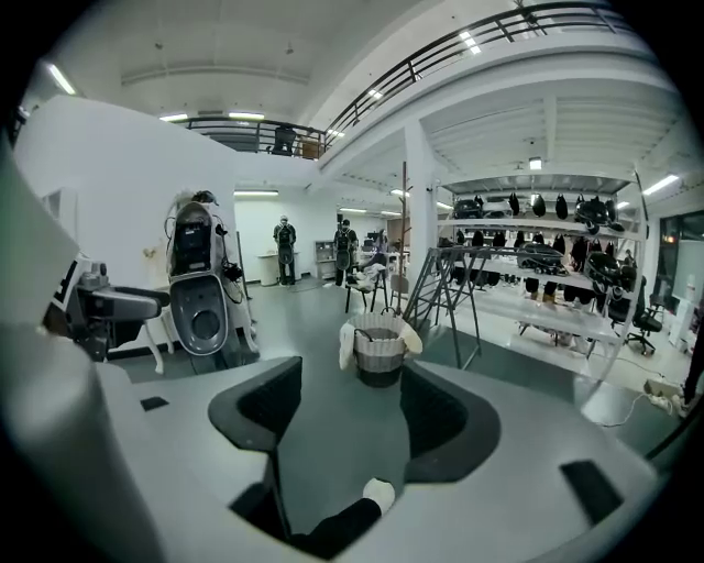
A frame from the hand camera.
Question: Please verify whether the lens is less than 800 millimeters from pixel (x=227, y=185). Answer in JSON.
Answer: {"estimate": false}

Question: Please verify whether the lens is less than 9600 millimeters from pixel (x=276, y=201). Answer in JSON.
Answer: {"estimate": true}

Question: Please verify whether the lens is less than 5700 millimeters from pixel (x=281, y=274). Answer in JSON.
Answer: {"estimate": true}

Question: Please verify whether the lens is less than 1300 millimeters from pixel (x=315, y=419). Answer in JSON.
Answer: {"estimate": true}

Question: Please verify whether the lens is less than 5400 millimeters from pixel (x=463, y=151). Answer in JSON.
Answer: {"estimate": true}

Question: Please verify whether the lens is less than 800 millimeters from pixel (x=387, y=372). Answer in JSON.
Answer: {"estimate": false}

